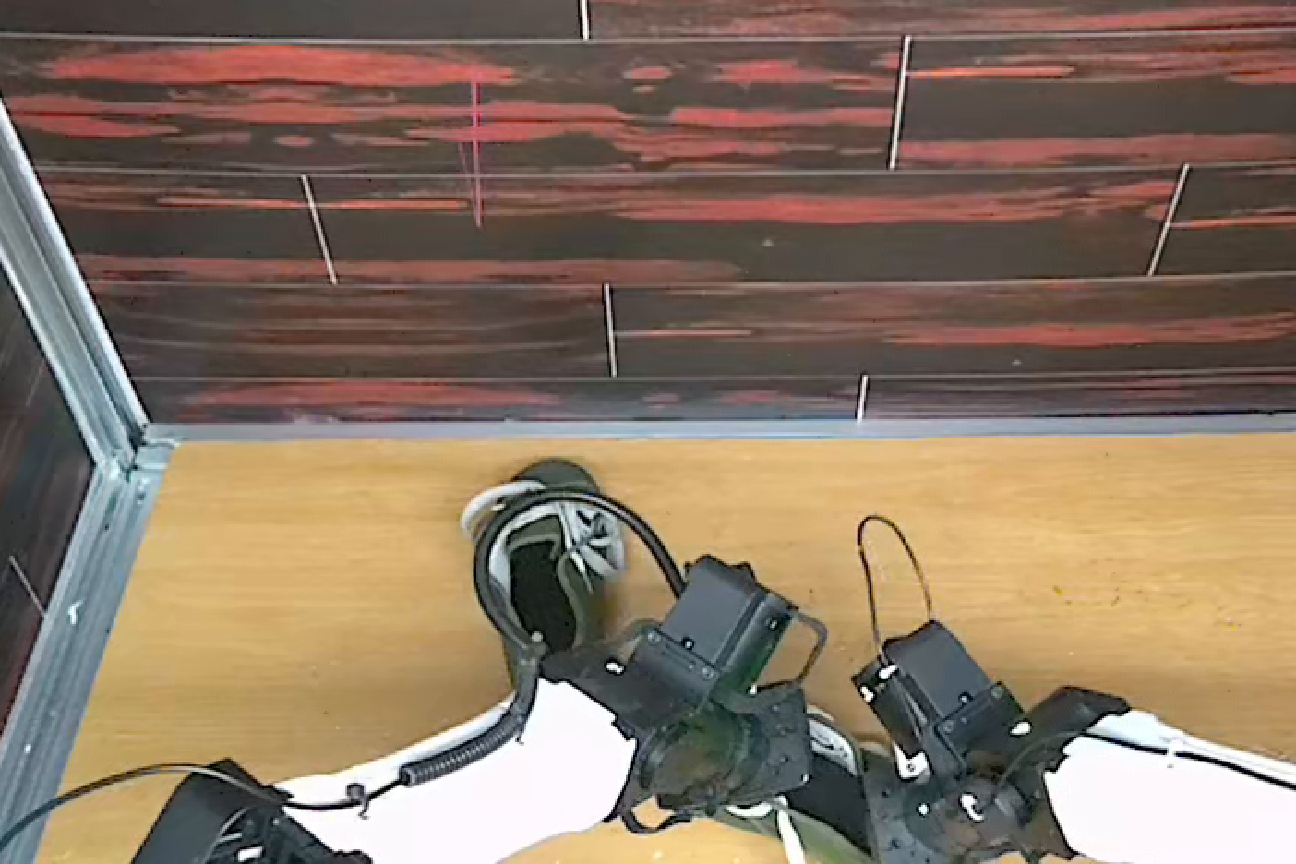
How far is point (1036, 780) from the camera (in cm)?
65.5
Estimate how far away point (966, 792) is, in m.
0.69
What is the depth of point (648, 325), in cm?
116.7
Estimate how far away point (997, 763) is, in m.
0.67
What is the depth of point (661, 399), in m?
1.24
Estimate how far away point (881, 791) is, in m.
0.85
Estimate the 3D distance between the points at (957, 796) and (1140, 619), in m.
0.46
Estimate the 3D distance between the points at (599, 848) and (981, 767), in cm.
36.8
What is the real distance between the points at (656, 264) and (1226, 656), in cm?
55.6
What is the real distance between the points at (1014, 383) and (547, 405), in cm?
42.3
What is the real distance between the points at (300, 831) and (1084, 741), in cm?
37.0
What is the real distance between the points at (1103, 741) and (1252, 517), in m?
0.62
